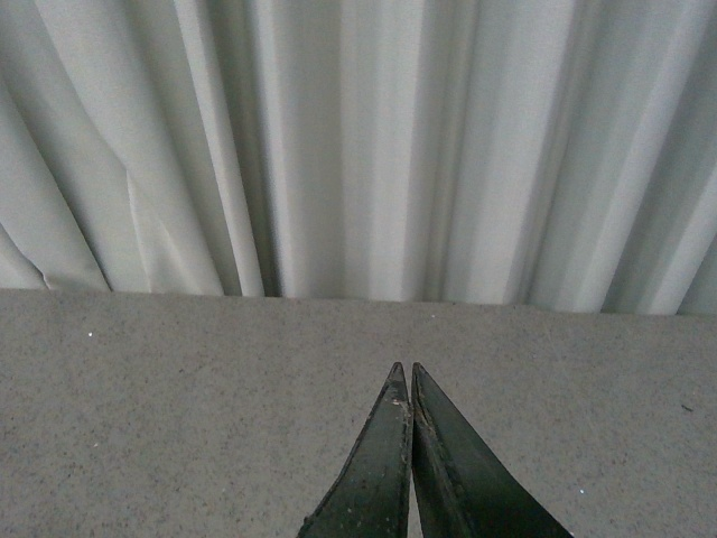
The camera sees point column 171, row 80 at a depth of 0.46 meters.
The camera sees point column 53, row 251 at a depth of 0.55 meters.
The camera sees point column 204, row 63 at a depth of 0.42 meters.
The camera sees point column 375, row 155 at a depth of 0.51 meters.
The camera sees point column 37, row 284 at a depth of 0.60 meters.
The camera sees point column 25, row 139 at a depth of 0.47 meters.
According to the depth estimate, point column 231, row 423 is 0.42 meters from the camera.
